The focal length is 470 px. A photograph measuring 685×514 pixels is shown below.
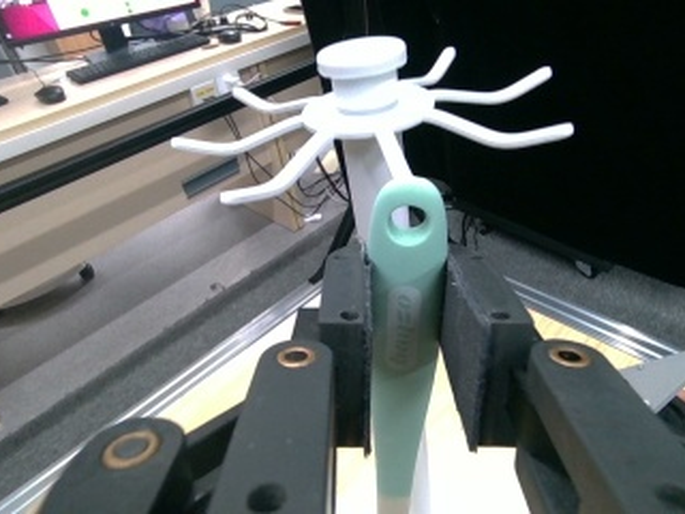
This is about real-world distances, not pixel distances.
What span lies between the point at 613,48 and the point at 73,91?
1.391 metres

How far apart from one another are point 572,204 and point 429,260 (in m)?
1.434

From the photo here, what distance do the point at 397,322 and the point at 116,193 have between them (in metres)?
1.447

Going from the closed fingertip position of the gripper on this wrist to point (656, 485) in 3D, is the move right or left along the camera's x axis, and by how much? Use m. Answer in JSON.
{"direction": "right", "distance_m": 0.020}

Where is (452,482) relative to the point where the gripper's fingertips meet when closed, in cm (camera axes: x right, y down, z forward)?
(9.4, 21.0, 32.9)

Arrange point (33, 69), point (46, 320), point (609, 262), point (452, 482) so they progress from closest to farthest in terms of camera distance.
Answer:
1. point (452, 482)
2. point (609, 262)
3. point (33, 69)
4. point (46, 320)

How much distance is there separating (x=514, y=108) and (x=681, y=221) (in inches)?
20.61

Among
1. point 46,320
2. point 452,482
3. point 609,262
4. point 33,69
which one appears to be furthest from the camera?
point 46,320

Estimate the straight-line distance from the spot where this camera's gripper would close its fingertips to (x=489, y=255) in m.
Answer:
1.619

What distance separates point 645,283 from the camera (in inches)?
55.87

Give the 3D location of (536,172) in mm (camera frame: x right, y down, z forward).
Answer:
(585, -255, 1382)

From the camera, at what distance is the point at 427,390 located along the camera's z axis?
0.434ft

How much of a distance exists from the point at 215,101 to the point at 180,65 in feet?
1.209

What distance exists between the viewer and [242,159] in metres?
1.631

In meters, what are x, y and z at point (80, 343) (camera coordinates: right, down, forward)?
(-0.876, 0.290, 1.572)

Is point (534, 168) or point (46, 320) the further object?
point (46, 320)

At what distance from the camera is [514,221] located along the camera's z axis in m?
1.574

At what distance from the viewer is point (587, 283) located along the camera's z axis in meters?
1.463

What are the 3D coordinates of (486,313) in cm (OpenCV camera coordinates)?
(2.4, 1.0, 7.7)

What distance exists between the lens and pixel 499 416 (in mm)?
80

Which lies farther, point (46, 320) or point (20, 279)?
point (46, 320)

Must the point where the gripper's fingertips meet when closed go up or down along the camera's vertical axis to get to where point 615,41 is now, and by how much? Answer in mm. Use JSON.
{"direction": "up", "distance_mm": 487}

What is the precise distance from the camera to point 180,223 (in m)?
2.074

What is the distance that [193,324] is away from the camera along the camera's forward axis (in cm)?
157.4

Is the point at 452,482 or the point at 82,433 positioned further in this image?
the point at 82,433

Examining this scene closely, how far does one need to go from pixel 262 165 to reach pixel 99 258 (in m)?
0.836

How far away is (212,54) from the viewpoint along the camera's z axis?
57.32 inches
